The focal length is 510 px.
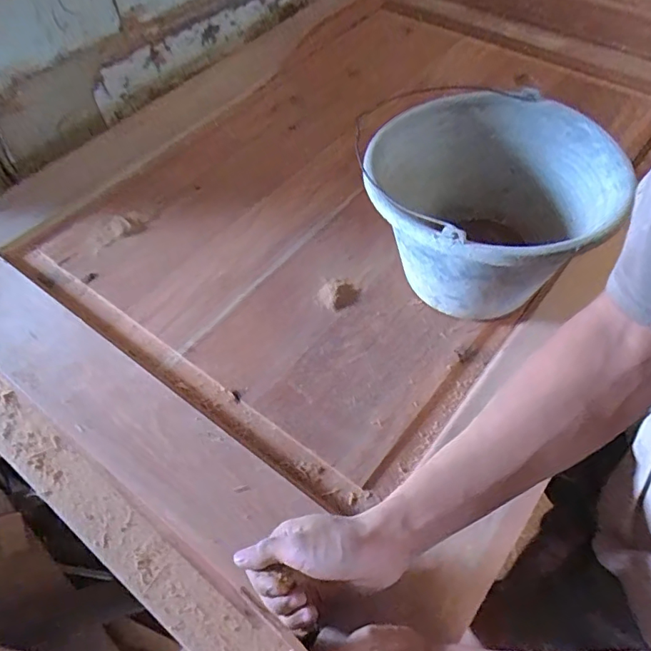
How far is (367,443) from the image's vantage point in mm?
514

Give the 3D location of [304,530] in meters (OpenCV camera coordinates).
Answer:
(-0.016, 0.159, 0.383)

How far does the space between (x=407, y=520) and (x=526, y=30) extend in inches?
42.29

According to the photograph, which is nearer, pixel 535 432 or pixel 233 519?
pixel 535 432

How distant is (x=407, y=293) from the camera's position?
630 millimetres

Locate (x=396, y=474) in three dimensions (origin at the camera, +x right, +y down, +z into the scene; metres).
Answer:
(0.071, 0.150, 0.497)

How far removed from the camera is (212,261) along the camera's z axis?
66.2 centimetres

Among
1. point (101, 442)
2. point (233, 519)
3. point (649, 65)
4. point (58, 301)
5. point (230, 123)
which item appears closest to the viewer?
point (233, 519)

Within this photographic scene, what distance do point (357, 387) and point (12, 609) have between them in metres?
0.612

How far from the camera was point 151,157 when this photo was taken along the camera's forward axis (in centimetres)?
79.8

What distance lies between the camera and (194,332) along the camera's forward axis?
605mm

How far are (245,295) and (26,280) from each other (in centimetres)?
28.4

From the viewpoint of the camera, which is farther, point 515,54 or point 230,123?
point 515,54

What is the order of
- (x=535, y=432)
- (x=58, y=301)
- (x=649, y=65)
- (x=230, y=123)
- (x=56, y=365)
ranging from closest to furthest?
(x=535, y=432) → (x=56, y=365) → (x=58, y=301) → (x=230, y=123) → (x=649, y=65)

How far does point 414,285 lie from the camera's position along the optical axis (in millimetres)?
608

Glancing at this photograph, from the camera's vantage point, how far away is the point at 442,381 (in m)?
0.555

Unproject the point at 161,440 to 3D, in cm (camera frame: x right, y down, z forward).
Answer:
(-16.9, 11.9, 51.4)

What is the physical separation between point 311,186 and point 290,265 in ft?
0.520

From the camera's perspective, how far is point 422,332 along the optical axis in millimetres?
596

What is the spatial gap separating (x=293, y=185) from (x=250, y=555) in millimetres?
547

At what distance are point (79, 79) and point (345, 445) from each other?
0.837 meters

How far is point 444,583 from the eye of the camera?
1.380 ft

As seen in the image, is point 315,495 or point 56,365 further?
point 56,365
